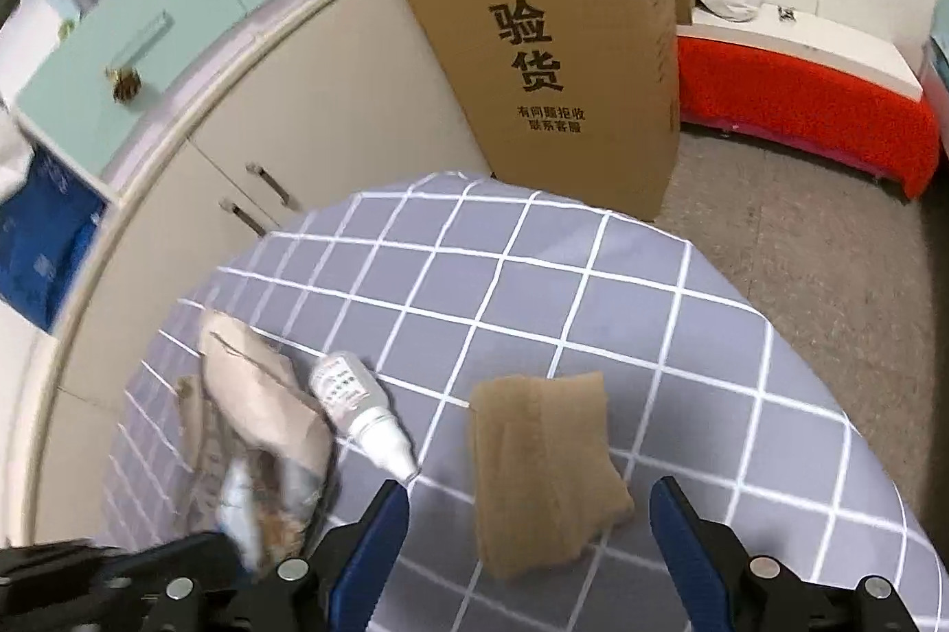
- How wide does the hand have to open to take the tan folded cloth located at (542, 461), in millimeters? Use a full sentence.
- A gripper closing on the tan folded cloth located at (542, 461) needs an opening of about 46 millimeters.
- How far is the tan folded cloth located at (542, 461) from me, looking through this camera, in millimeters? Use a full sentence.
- Relative to the camera, the tan folded cloth located at (542, 461) sits at a depth of 133 millimeters.
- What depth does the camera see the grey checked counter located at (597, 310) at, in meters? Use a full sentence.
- Measured from the camera, the grey checked counter located at (597, 310) is 0.162 meters away.
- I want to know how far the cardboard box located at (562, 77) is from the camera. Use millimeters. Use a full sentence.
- The estimated depth of the cardboard box located at (562, 77) from the camera is 677 millimeters.
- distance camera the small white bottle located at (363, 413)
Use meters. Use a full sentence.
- From the viewpoint of this photo, the small white bottle located at (363, 413) is 0.152 meters away.
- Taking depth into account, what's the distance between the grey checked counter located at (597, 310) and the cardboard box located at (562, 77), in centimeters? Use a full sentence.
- The segment joining the grey checked counter located at (597, 310) and the cardboard box located at (562, 77) has a length of 75.9 centimeters.
